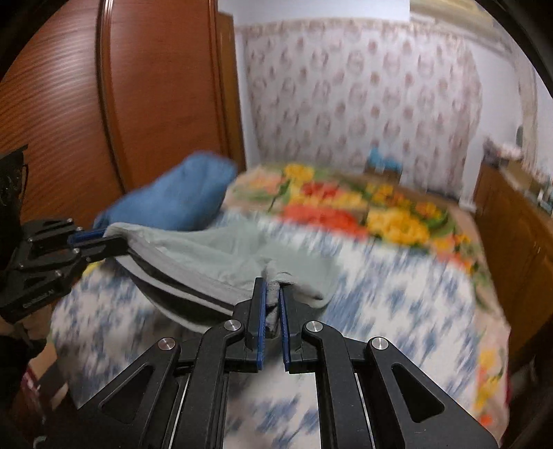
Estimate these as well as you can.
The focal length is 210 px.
Input: Camera distance of point (333, 147)?
Output: 186 centimetres.
Input: How much distance separates the camera from point (153, 389)?
Output: 4 centimetres.
Input: Does point (432, 182) appear closer to the camera than point (337, 181) in this picture? (Y/N)
Output: N.
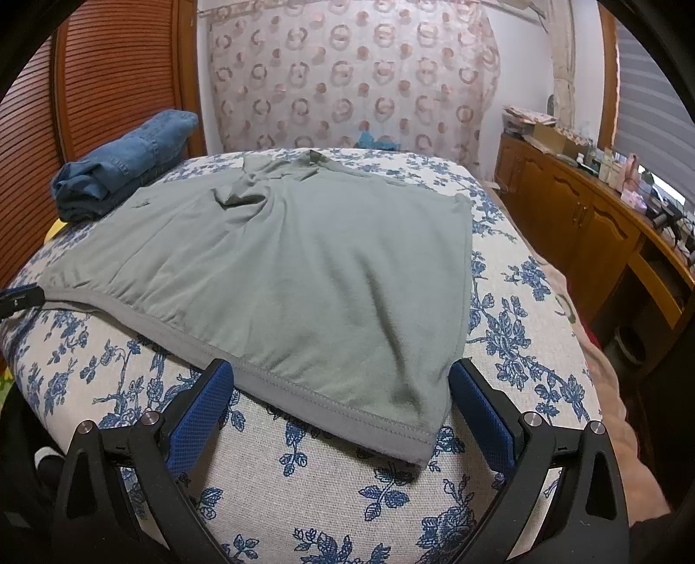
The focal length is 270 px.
Input: Camera distance of point (152, 420)?
Output: 6 centimetres.
Input: How much distance separates the camera from point (167, 175)?
Output: 37 centimetres.
Input: Does point (210, 266) appear closer to the camera than point (421, 303) in this picture? (Y/N)
Output: N.
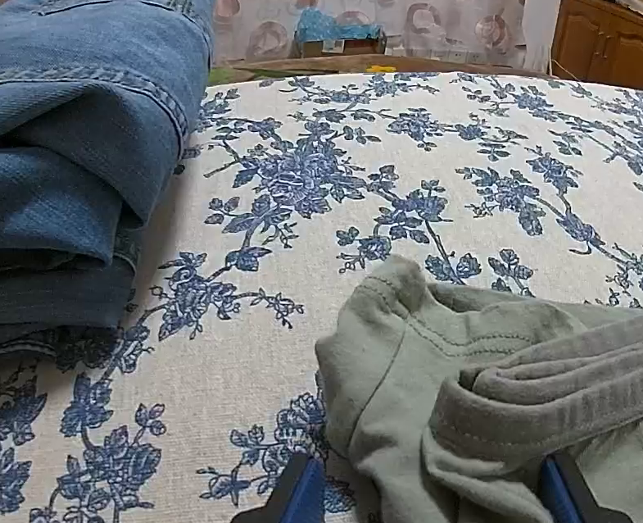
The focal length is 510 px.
Input: Camera distance of point (369, 434)?
Output: 11 centimetres.
Input: How much distance separates the camera from point (129, 367)?
Output: 15 centimetres.
Input: Does point (293, 332) appear closer to the camera than point (248, 60) in this picture? (Y/N)
Output: Y.
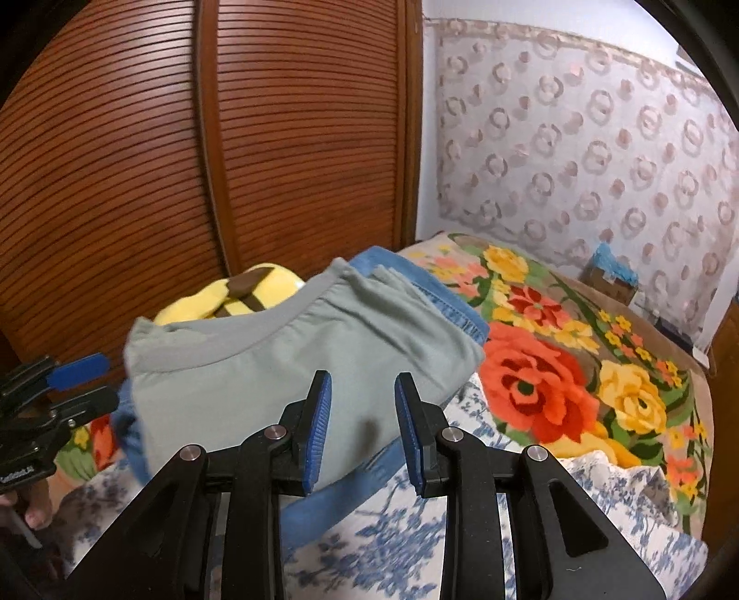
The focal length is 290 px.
Input: Camera distance of point (172, 197)?
Output: 52 centimetres.
Input: How much distance separates the camera from point (184, 273)?
Output: 63 centimetres.
Input: Does point (480, 109) appear closer to the camera than point (239, 185) in this picture? (Y/N)
Output: N.
